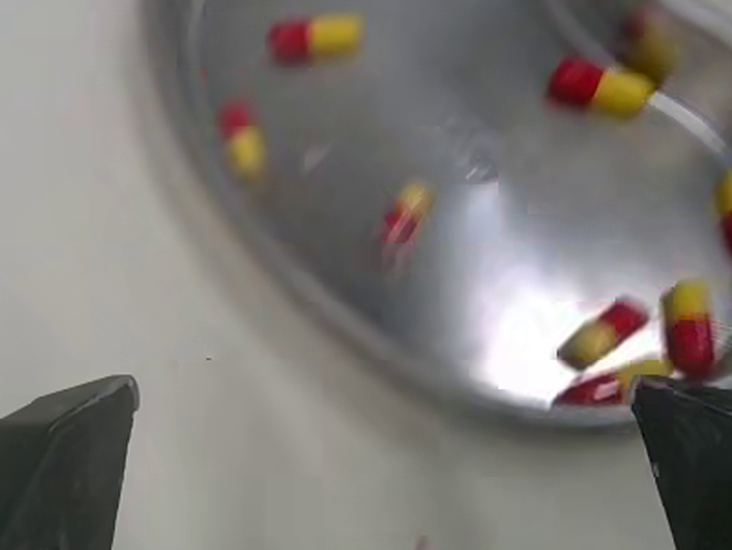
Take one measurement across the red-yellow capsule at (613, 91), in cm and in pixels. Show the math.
True size ≈ 2.3 cm
Endpoints: (552, 76), (648, 100)
Size in the image = √((648 - 552)² + (100 - 76)²) = 99 px
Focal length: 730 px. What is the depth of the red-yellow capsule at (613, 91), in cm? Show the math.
Depth = focal length × true size / size in the image = 730 × 2.3 / 99 = 17.0 cm
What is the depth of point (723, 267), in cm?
15.9
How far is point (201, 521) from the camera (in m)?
0.148
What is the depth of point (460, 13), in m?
0.186
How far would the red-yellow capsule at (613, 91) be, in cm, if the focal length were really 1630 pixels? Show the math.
Depth = focal length × true size / size in the image = 1630 × 2.3 / 99 = 37.9 cm
